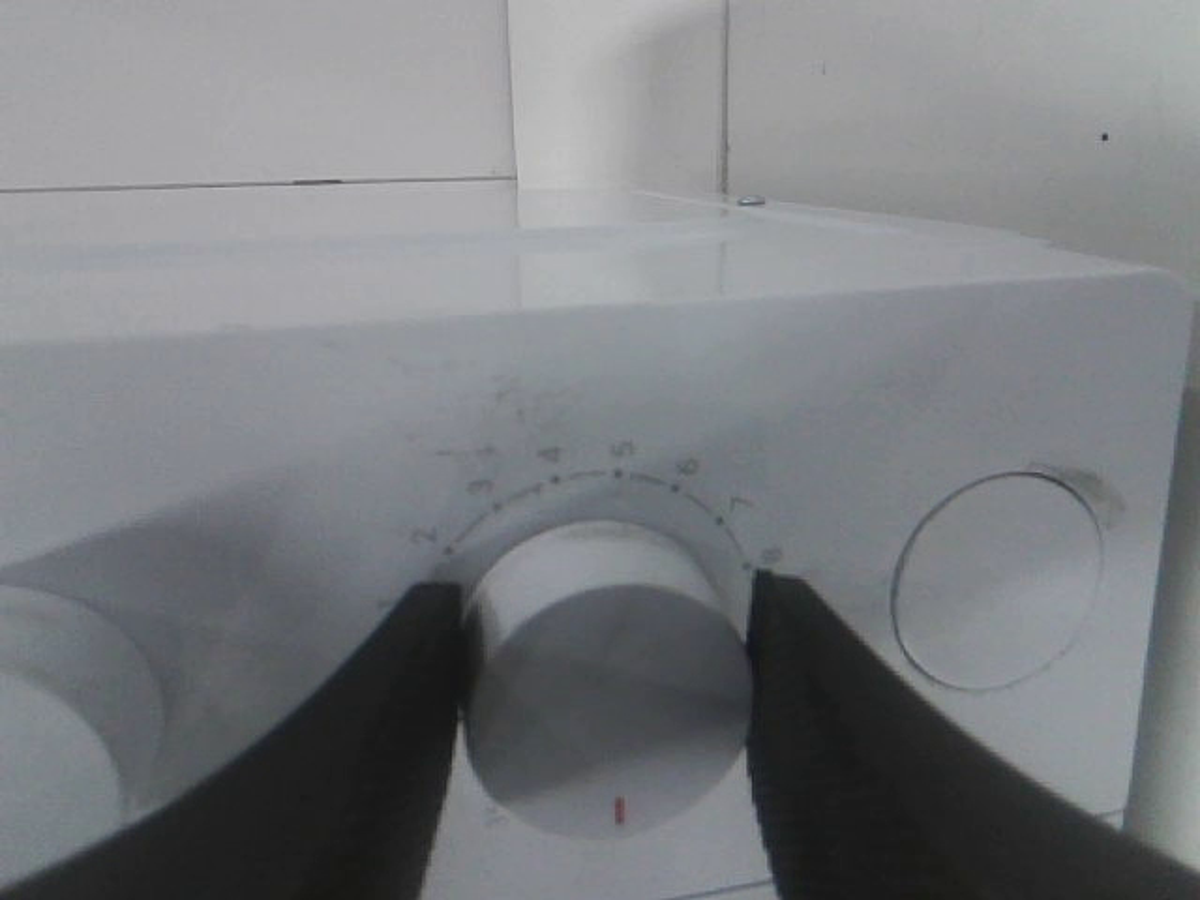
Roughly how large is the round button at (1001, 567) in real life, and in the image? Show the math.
Physical span ≈ 3.6 cm
Opposite edges: (945, 687), (1045, 475)
Apparent span = √((1045 - 945)² + (687 - 475)²) = 234 px
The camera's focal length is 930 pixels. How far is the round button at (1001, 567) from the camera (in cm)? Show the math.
Depth = focal length × physical span / apparent span = 930 × 3.6 / 234 = 14.3 cm
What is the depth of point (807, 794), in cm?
9.5
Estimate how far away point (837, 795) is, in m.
0.085
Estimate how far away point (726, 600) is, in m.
0.134
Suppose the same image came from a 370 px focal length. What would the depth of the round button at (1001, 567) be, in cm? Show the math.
Depth = focal length × physical span / apparent span = 370 × 3.6 / 234 = 5.7 cm
